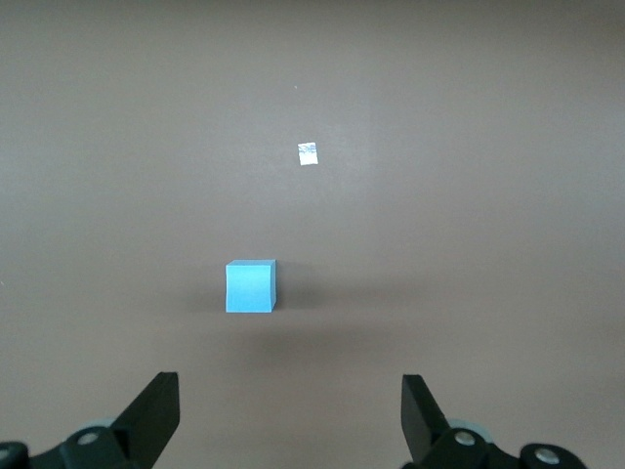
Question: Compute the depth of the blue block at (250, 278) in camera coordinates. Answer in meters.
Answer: 0.484

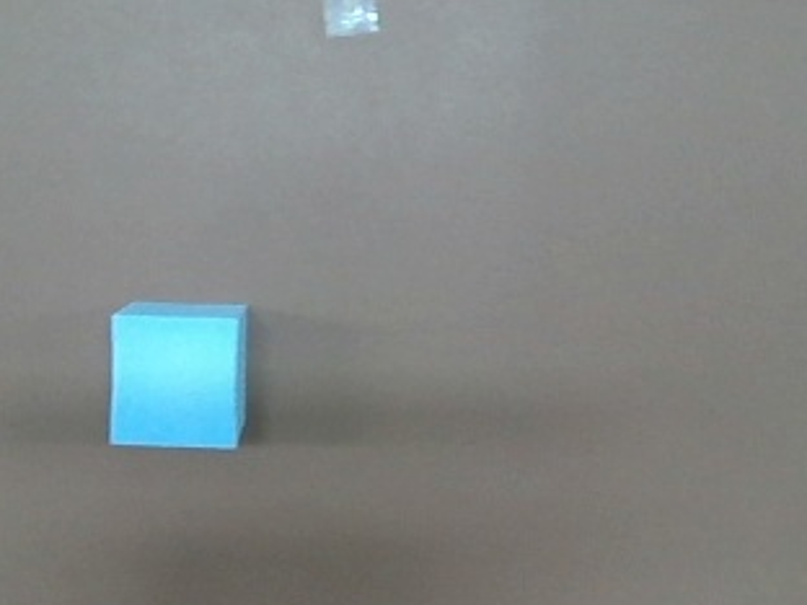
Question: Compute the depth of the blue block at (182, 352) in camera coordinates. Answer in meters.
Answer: 0.457

